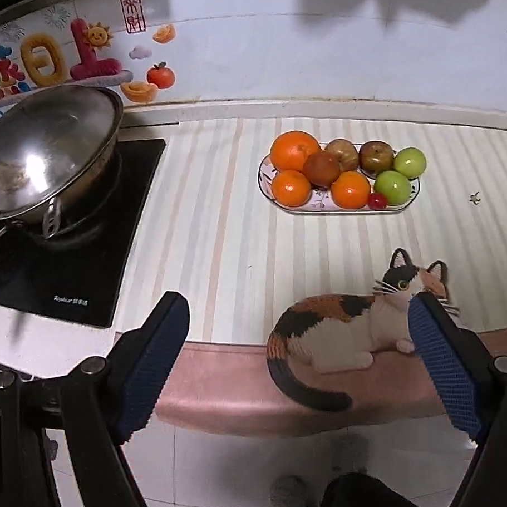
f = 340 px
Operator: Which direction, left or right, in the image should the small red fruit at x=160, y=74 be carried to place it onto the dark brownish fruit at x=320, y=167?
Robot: right
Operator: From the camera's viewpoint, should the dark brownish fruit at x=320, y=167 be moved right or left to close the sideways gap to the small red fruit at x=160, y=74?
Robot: left
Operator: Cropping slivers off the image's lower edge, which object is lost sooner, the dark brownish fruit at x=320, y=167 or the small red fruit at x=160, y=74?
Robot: the dark brownish fruit
